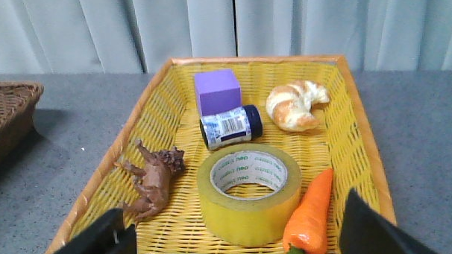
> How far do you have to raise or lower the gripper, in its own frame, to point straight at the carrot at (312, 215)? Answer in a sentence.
The up/down move of the end effector in its own frame that lines it up with the carrot at (312, 215) is 5.0 inches down.
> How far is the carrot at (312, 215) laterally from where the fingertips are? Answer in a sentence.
The side offset from the fingertips to the carrot at (312, 215) works out to 3.0 inches to the right.
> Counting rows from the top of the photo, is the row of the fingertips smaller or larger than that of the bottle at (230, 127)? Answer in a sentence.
The row number is larger for the fingertips.
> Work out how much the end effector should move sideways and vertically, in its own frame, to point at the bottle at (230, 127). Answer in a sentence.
The in-plane displacement from the gripper axis to the bottle at (230, 127) amounts to 0.1 inches to the left and 3.7 inches down.
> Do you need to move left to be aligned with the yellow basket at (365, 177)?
no
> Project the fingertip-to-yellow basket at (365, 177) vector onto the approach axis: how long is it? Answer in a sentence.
To be level with the yellow basket at (365, 177), the gripper must still advance 9.2 inches.
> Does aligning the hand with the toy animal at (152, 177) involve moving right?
no
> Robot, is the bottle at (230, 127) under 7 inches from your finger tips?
no
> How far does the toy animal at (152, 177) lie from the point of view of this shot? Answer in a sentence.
The distance between the lens and the toy animal at (152, 177) is 16.4 inches.
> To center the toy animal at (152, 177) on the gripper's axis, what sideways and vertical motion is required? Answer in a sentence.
In the tool frame, pointing the fingers straight at the toy animal at (152, 177) calls for a shift of 3.6 inches to the left and 4.9 inches down.
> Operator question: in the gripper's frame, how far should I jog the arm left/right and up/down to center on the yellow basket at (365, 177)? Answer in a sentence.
The in-plane displacement from the gripper axis to the yellow basket at (365, 177) amounts to 5.2 inches to the right and 4.1 inches down.
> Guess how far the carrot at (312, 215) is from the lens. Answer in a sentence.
As far as I can tell, the carrot at (312, 215) is 13.7 inches from the camera.
